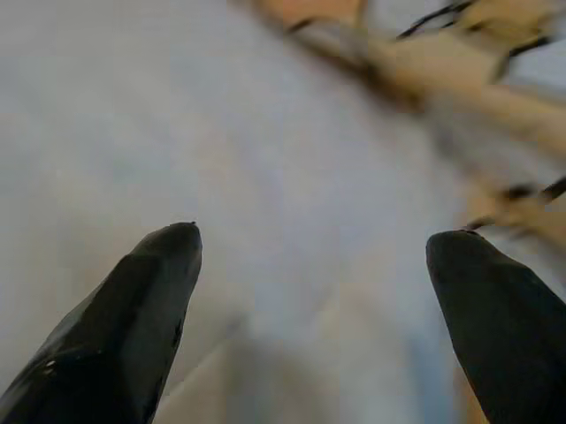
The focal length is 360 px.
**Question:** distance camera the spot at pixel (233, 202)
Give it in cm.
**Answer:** I'd estimate 19.9 cm.

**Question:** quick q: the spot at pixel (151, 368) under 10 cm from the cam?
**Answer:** Yes

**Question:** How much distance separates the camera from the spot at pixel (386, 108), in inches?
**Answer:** It's about 9.4 in away.

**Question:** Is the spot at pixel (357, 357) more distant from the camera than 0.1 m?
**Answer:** Yes

